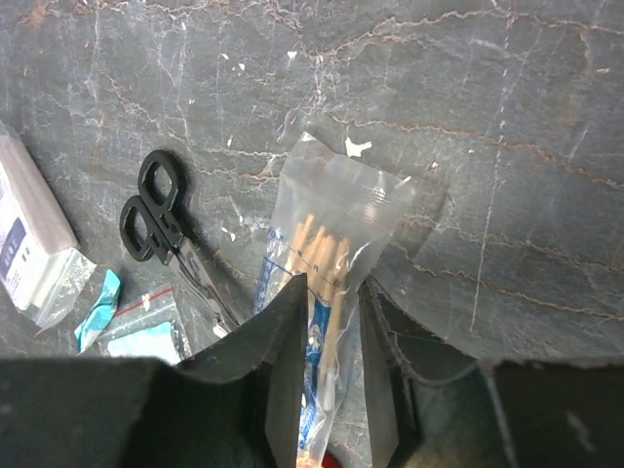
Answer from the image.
In this picture, how far from the camera is the surface at <620, 119>, in metres?
=> 0.110 m
Which object has the greater depth, the surface at <107, 136> or the surface at <456, 243>?
=> the surface at <107, 136>
I'm trying to tell which is farther from the camera, the surface at <90, 331> or the surface at <519, 180>.
=> the surface at <90, 331>
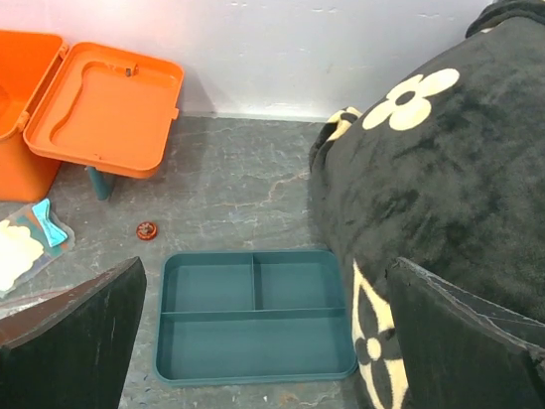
In this picture, how far from the camera is the surface at <507, 343>, in metres?
=> 0.075 m
Which object has the greater depth, the surface at <292, 242> or the surface at <216, 143>?
=> the surface at <216, 143>
I'm trying to tell which is farther from the camera, the surface at <117, 276> or the surface at <458, 95>.
=> the surface at <458, 95>
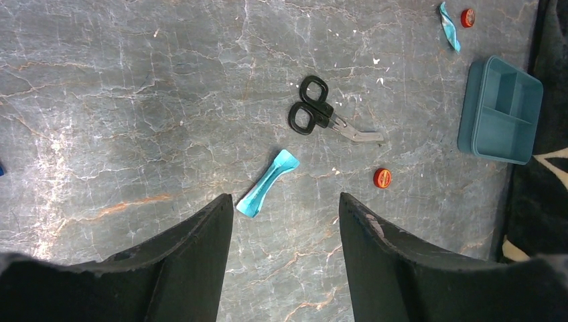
In this picture, how far from the camera is the surface at <355, 257>, in metres?
=> 0.108 m
Which object has the greater depth, the surface at <475, 197> or the surface at <13, 115>?
=> the surface at <475, 197>
I'm trying to tell which is farther from the camera, the surface at <68, 84> or the surface at <247, 178>.
=> the surface at <247, 178>
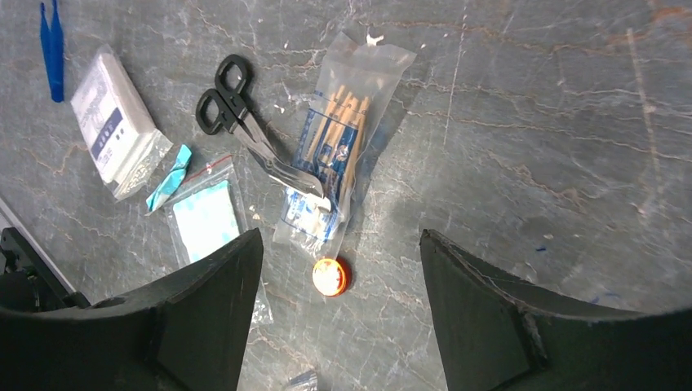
In this picture, how far from the camera is the surface at <637, 152>, in metres?
=> 0.153 m
Which object has the greater depth, the surface at <511, 72> or the surface at <195, 83>?
=> the surface at <195, 83>
I'm trying to tell which is farther from the camera, the surface at <318, 185> or the surface at <507, 115>.
=> the surface at <318, 185>
